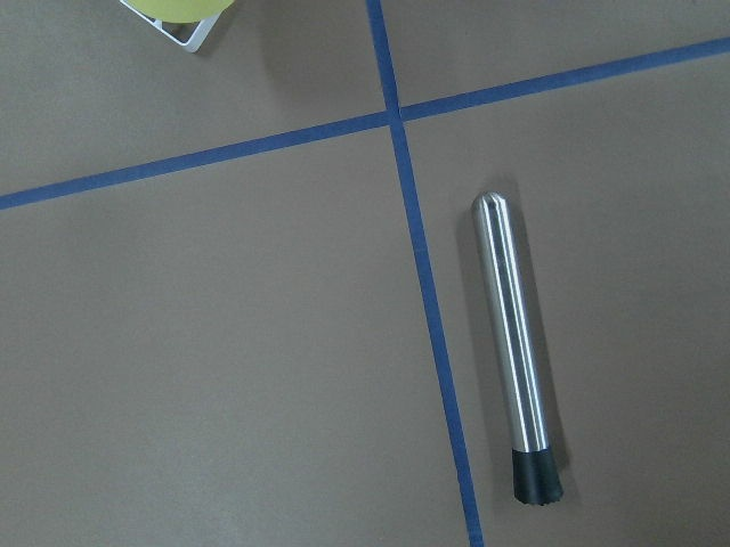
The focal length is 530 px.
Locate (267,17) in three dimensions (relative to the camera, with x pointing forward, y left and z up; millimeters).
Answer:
(361, 67, 177)

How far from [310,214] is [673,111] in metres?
0.251

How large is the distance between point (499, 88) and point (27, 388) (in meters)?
0.400

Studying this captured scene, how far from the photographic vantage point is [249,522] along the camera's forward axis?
389 mm

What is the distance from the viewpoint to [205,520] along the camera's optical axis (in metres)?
0.391

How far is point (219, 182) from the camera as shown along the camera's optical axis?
372 mm

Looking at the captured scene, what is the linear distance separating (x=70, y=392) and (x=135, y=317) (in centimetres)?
7.6

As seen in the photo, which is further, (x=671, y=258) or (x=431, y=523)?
(x=431, y=523)

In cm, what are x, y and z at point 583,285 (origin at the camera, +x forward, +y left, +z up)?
(36.1, -14.8, -0.6)

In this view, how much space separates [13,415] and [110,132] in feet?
0.730

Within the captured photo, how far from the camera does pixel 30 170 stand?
380 millimetres

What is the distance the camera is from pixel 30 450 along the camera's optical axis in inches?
15.57

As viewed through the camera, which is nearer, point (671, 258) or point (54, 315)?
point (671, 258)

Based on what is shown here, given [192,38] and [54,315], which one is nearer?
[192,38]

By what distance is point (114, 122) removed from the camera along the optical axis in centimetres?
37.3

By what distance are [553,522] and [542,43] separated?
0.330 metres

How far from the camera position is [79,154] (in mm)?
377

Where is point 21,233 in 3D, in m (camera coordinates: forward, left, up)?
(0.384, 0.250, 0.032)

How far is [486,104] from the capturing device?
0.356 metres

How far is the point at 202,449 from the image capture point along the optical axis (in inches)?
15.23

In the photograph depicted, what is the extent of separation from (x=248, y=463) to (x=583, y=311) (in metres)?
0.260
